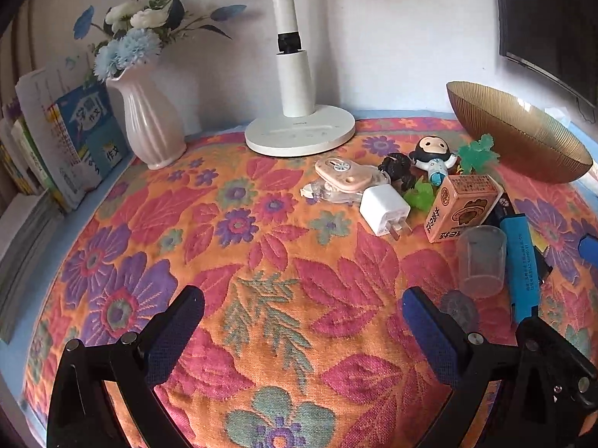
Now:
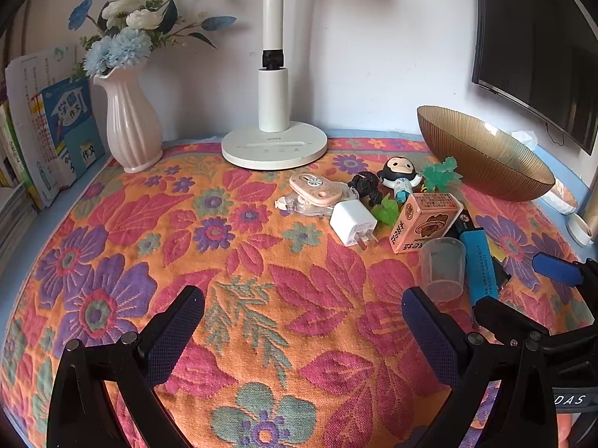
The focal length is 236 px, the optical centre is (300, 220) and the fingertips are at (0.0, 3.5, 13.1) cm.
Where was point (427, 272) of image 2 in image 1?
[465, 264]
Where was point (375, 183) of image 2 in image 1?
[407, 166]
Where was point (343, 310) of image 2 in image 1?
[372, 309]
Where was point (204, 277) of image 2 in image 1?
[226, 273]
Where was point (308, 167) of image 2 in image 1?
[336, 151]
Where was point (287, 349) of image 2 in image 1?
[309, 352]
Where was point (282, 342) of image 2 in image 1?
[305, 343]
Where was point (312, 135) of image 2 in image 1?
[339, 118]
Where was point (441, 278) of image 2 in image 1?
[479, 272]
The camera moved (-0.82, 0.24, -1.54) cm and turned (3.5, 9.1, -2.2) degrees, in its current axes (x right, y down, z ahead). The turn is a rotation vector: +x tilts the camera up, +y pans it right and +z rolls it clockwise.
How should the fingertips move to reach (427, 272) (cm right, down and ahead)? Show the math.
In image 1: (465, 264)
Lens distortion: too large to triangulate
Depth by eye ≈ 14.9 cm
Right of the camera ≈ 9.1 cm
Down from the camera ≈ 3.7 cm
From the fingertips = (right, down, depth) − fingertips = (9.1, 3.7, 14.9) − (0.0, 3.5, 13.1) = (9.1, 0.2, 1.8) cm
Between the fingers? no
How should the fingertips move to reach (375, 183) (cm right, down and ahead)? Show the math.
In image 1: (407, 166)
Lens distortion: too large to triangulate
Depth by eye ≈ 22.1 cm
Right of the camera ≈ 7.3 cm
Down from the camera ≈ -3.5 cm
From the fingertips = (right, down, depth) − fingertips = (7.3, -3.5, 22.1) − (0.0, 3.5, 13.1) = (7.3, -7.0, 9.0) cm
Between the fingers? no
